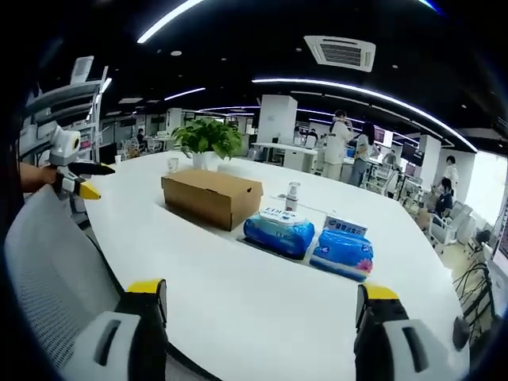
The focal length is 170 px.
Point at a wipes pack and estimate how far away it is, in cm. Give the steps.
Pixel: (279, 230)
Edge pixels: (251, 216), (310, 244)
Span in pixels = √((310 − 251)² + (244 − 216)²) = 65 px
Real span ≈ 13.8 cm
Distance from the camera = focal length × real span / span in pixels = 170 × 13.8 / 65 = 36.1 cm
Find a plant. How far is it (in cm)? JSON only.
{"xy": [207, 135], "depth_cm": 74.0}
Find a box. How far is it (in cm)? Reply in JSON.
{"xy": [221, 198], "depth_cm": 38.1}
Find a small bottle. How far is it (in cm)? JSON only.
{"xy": [291, 198], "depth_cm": 42.2}
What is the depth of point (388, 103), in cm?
326.8
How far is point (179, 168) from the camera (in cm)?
93.6
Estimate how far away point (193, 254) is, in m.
0.31
